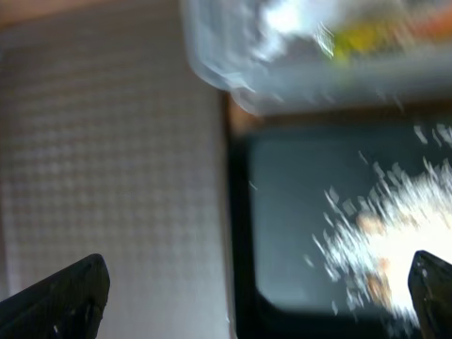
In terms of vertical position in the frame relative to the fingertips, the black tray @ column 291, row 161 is further up.
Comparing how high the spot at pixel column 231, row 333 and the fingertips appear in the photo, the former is lower.
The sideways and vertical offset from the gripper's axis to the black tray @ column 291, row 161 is 33 mm right and 35 mm down.
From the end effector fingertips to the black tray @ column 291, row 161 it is 180 mm.
